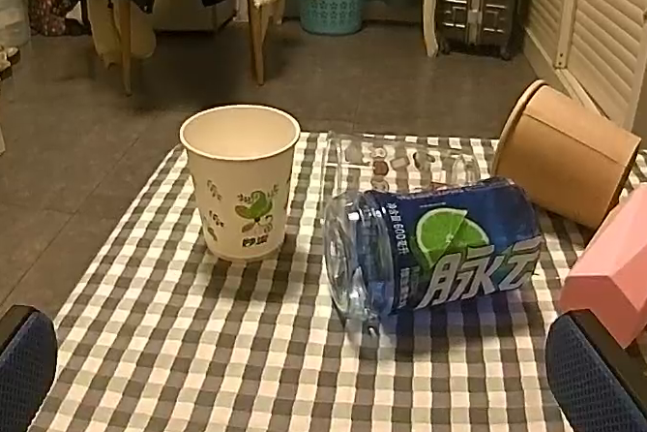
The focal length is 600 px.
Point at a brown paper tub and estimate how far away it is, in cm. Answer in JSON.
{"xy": [565, 164], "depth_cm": 36.1}
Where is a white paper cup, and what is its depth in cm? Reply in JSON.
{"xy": [241, 180], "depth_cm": 32.9}
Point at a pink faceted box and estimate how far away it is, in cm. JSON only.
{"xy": [632, 265], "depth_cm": 26.8}
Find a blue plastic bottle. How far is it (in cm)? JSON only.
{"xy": [434, 251], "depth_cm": 28.6}
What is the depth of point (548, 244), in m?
0.37
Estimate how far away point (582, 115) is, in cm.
37.1
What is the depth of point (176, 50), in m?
2.30
